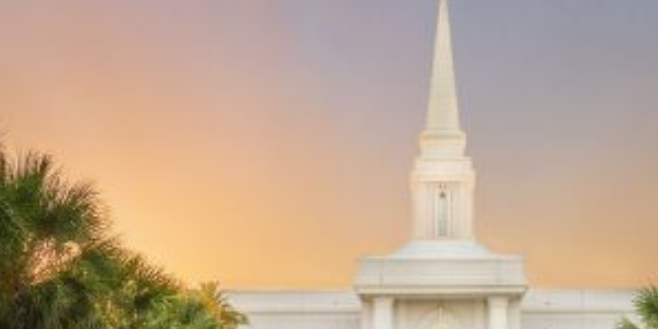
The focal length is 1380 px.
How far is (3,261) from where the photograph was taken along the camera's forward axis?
1808 centimetres

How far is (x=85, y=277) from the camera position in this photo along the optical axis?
23.9 metres

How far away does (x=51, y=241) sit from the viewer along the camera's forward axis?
23.7 meters

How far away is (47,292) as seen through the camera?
23.1 m

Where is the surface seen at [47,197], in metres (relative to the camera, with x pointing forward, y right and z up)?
(23.33, -4.67, -0.56)

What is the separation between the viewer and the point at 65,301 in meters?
23.0

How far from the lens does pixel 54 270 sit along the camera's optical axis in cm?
2371

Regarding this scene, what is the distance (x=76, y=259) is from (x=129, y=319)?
883 centimetres

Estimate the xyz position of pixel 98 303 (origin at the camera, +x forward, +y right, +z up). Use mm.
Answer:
(24578, -4056, -2459)

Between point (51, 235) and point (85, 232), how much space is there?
577mm

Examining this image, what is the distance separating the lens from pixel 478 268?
7534 cm

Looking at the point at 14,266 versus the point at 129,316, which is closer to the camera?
the point at 14,266

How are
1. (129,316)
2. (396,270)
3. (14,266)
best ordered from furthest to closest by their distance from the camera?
(396,270) → (129,316) → (14,266)

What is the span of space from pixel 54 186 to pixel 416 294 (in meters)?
53.3

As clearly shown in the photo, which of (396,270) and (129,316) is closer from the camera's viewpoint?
(129,316)

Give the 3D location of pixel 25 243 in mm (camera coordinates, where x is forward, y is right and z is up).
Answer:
(22180, -4785, -1266)

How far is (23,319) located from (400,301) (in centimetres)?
5474

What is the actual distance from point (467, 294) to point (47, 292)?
53.7 metres

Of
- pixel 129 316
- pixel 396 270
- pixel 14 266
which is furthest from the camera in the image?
pixel 396 270

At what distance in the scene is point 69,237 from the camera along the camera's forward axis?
77.5 ft

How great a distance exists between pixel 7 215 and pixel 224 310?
145 ft

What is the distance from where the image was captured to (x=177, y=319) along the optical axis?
36.5 metres
